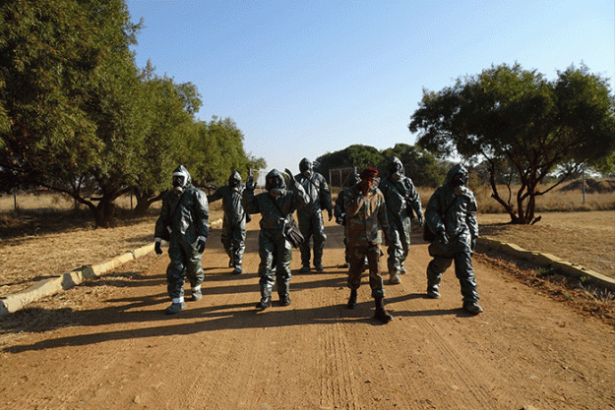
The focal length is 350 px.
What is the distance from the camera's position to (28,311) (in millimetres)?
5148

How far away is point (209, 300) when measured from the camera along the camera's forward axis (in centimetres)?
576

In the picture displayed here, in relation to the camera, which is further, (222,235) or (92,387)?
(222,235)

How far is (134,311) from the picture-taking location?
5332mm

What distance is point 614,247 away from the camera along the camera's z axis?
8758 mm

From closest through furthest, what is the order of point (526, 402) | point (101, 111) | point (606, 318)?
point (526, 402)
point (606, 318)
point (101, 111)

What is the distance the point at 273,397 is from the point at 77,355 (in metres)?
2.38

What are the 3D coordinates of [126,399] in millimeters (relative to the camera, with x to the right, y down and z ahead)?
(-1562, 1681, 3061)

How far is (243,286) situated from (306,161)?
2984mm

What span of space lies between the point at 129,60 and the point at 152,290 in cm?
1135

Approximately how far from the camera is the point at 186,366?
361 centimetres

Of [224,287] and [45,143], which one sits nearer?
[224,287]

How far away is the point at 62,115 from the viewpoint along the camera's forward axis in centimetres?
830

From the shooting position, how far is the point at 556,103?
38.1 feet

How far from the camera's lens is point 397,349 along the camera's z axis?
12.8 ft

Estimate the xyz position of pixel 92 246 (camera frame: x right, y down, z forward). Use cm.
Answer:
(-631, 122, 1043)

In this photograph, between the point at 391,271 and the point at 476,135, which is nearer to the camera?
the point at 391,271

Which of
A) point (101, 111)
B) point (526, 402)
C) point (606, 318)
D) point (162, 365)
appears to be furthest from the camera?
point (101, 111)

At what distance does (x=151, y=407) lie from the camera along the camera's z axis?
2.95m

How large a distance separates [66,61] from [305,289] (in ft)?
26.1

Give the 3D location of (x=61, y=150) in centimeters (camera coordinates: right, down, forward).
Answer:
(-671, -148, 968)

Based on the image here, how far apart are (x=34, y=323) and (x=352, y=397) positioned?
4391 millimetres

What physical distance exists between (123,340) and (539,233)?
12.1 metres
